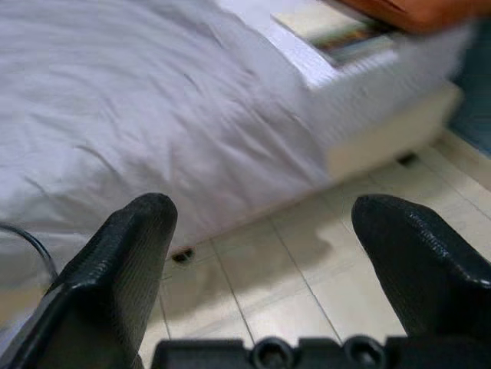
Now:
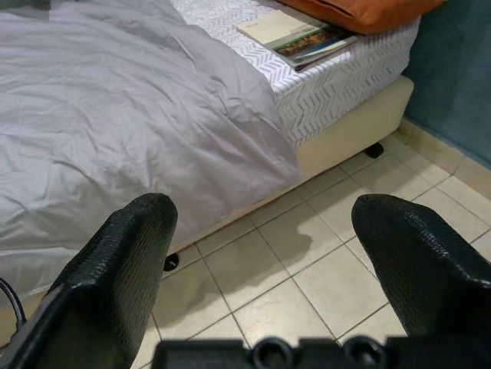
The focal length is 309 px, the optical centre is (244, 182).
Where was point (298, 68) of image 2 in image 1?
[337, 66]
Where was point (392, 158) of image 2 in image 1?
[425, 168]
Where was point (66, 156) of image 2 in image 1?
[87, 141]
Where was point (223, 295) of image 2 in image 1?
[234, 294]
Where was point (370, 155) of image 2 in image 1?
[402, 164]
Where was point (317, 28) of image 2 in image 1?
[362, 23]
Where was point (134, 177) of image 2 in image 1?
[155, 169]
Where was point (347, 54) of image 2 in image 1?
[392, 53]
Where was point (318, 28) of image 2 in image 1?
[363, 24]
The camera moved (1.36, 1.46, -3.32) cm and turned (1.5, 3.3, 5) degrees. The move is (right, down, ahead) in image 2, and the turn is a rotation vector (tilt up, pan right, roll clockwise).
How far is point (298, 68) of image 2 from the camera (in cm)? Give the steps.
Match in image 1: (337, 66)
Lens distortion: small
With the camera's turn undone = (337, 66) rotated by (-1.5, -3.3, -5) degrees = (307, 70)
Disparity in x = 307 - 298 = 9 px, too small to triangulate
Depth by eye ≈ 69.7 cm
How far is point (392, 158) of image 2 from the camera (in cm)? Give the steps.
Match in image 1: (425, 168)
Lens distortion: small
With the camera's turn undone = (425, 168) rotated by (-1.5, -3.3, -5) degrees = (400, 162)
Disparity in x = 400 - 392 = 8 px, too small to triangulate
Depth by eye ≈ 106.3 cm
